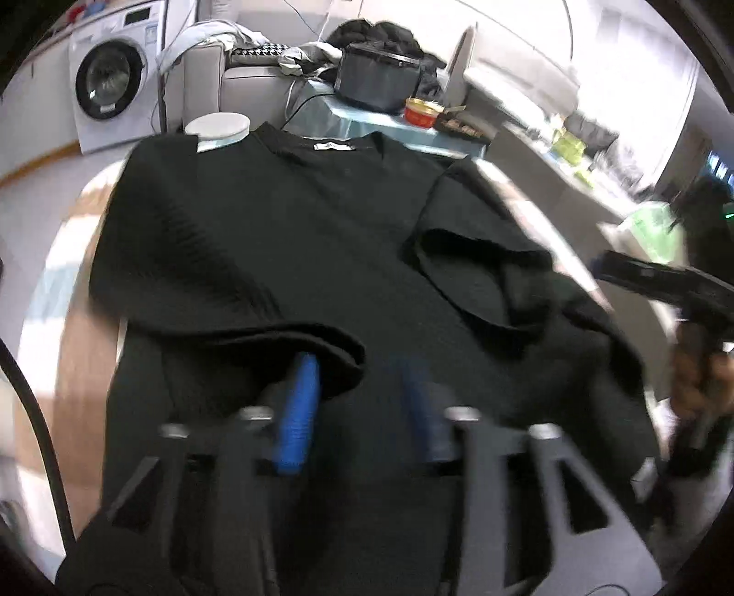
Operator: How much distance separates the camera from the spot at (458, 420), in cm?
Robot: About 7.3 cm
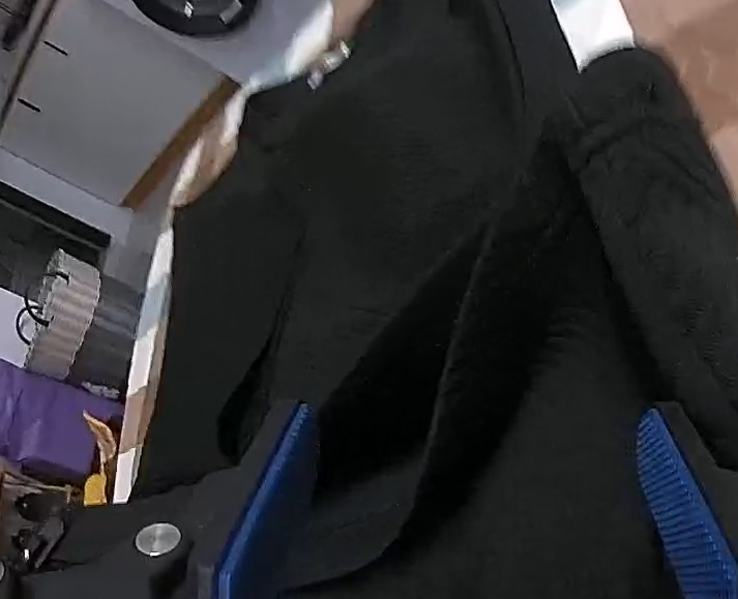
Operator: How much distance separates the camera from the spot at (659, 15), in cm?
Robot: About 25.0 cm
